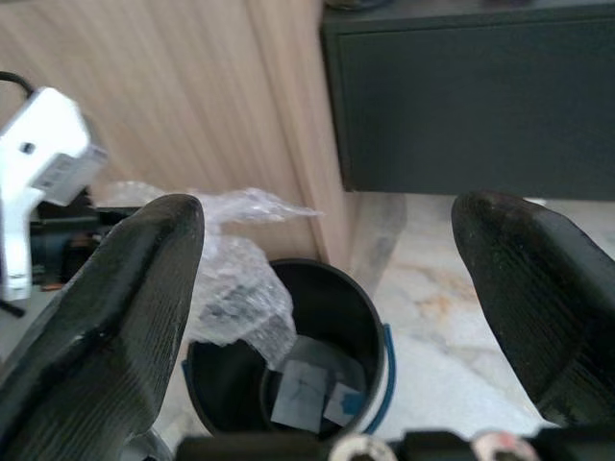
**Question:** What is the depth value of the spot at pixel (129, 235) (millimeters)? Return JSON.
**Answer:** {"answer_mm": 71}

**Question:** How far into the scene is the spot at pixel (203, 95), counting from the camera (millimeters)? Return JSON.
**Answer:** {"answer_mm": 418}

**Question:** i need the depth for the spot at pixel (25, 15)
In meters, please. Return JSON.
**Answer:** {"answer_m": 0.379}

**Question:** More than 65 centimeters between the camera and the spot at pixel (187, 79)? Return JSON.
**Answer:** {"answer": false}

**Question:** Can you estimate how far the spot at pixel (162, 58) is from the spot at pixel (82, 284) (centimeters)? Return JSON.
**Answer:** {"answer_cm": 38.7}

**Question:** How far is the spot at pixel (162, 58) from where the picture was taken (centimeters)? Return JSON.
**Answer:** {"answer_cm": 38.9}

